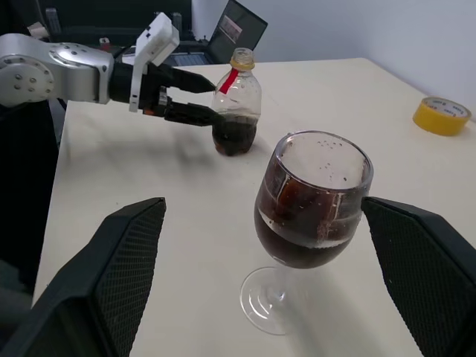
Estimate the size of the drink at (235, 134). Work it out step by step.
Actual size ≈ 6.2 cm
Edges: (212, 132), (253, 137)
Size in pixels = √((253 − 212)² + (137 − 132)²) = 41 px
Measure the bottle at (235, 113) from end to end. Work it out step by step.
Actual size ≈ 15.3 cm
Edges: (233, 155), (239, 48)
Size in pixels = √((239 − 233)² + (155 − 48)²) = 107 px
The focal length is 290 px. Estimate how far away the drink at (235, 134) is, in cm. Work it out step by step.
Distance = focal length × actual size / size in pixels = 290 × 6.2 / 41 = 43.9 cm
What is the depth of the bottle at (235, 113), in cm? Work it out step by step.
Distance = focal length × actual size / size in pixels = 290 × 15.3 / 107 = 41.5 cm
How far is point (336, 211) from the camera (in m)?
0.164
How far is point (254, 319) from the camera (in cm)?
27.5
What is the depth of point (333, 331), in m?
0.273
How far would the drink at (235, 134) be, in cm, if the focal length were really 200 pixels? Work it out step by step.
Distance = focal length × actual size / size in pixels = 200 × 6.2 / 41 = 30.2 cm
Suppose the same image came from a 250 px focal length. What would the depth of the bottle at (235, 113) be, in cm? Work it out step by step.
Distance = focal length × actual size / size in pixels = 250 × 15.3 / 107 = 35.7 cm
